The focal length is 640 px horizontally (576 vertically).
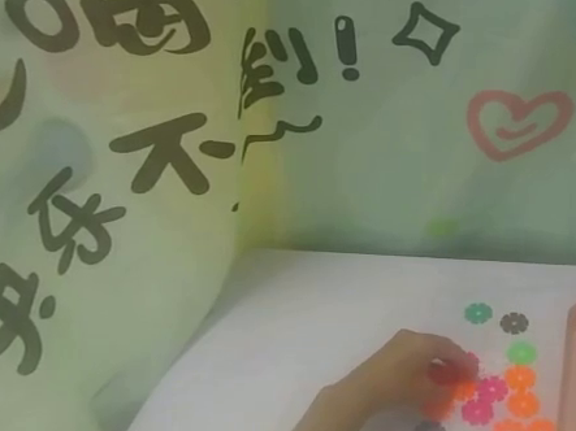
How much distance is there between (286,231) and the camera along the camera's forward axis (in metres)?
0.881

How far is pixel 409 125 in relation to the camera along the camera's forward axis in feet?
2.382

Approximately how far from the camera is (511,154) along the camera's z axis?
0.689 meters

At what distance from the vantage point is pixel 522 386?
2.083ft

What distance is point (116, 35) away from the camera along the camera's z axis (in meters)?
0.600

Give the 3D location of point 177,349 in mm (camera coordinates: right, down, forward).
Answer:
(-115, 167, 789)

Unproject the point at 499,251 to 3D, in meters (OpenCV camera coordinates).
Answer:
(0.275, 0.054, 0.818)

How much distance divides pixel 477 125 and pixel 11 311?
1.515 feet

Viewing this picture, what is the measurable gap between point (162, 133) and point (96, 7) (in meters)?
0.138

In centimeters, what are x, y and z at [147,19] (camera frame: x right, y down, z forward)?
(-11.5, -18.7, 59.1)

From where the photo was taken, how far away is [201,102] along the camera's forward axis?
25.52 inches

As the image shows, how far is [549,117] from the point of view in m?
0.658

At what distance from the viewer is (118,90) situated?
0.630 m

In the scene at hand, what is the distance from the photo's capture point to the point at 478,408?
633 mm
